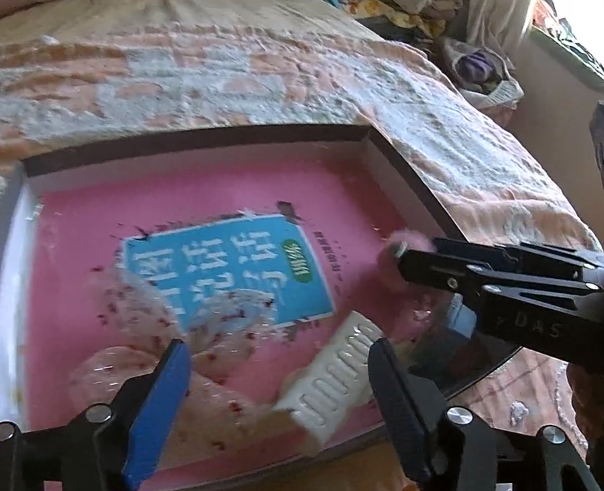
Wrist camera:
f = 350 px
Q: If you measured from the camera, would the spot at pixel (214, 195) or the spot at pixel (397, 368) be closer?
A: the spot at pixel (397, 368)
Q: What distance is the spot at pixel (60, 113) from the camera at?
A: 283 millimetres
Q: Which of the spot at pixel (56, 364) and the spot at pixel (519, 369) is at the front, depth-wise?
A: the spot at pixel (56, 364)
Q: Could you tell me how far apart the spot at pixel (214, 195) and the spot at pixel (60, 113) really are?
A: 218 millimetres
Q: Give me the range from the camera to the spot at pixel (162, 168).
A: 248 millimetres
Q: What's the distance to the spot at pixel (397, 300) from the camera position?
A: 227 millimetres
